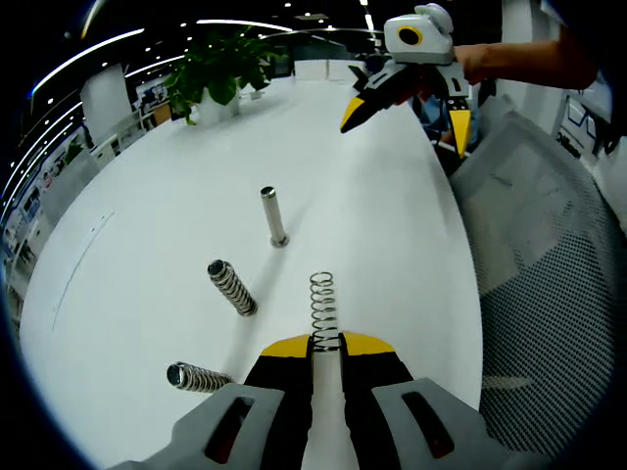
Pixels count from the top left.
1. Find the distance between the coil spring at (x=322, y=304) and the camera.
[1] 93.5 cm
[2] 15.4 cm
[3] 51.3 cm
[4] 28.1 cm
2
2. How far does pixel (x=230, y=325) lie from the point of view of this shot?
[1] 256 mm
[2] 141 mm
2
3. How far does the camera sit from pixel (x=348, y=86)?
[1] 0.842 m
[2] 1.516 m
1
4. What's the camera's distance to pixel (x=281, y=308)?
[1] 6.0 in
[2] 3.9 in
1
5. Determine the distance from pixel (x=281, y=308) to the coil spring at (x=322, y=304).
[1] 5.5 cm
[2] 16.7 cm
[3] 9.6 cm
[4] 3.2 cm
4
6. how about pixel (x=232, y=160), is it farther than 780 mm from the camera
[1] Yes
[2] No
2
